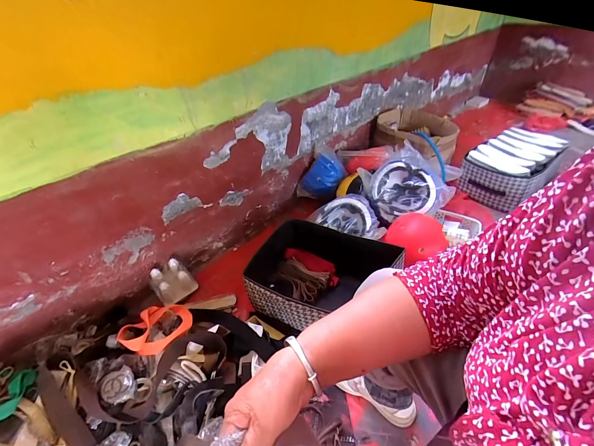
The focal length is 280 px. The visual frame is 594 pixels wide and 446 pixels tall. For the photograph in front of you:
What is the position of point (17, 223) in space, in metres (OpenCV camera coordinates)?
(-0.656, 0.000, 0.656)

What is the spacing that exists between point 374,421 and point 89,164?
3.169 ft

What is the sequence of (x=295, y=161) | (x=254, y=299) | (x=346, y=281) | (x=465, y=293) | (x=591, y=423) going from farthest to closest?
(x=295, y=161), (x=346, y=281), (x=254, y=299), (x=465, y=293), (x=591, y=423)

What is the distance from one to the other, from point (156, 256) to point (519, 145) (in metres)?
1.610

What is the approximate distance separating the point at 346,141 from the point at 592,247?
4.347 ft

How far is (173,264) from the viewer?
3.102 ft

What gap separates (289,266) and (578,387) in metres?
0.876

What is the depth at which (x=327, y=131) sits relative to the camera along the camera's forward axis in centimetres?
129.1

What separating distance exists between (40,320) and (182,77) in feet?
3.218

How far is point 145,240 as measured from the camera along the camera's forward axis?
89.2 cm

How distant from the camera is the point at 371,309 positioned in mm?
310

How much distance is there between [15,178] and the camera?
2.067ft

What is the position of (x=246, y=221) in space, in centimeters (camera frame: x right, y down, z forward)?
(-21.4, -0.6, 117.9)

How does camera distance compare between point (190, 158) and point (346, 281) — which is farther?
point (346, 281)

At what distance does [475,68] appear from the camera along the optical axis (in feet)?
6.414

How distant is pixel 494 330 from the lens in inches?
10.06

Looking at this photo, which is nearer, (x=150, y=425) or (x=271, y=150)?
(x=150, y=425)

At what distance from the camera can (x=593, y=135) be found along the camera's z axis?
5.882ft

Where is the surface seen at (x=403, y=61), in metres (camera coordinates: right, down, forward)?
(0.525, -0.797, 1.382)

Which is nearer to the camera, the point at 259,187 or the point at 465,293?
the point at 465,293

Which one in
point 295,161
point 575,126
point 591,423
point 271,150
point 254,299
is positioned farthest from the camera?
point 575,126

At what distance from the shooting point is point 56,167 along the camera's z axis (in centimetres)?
67.6

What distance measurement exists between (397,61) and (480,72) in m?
1.142
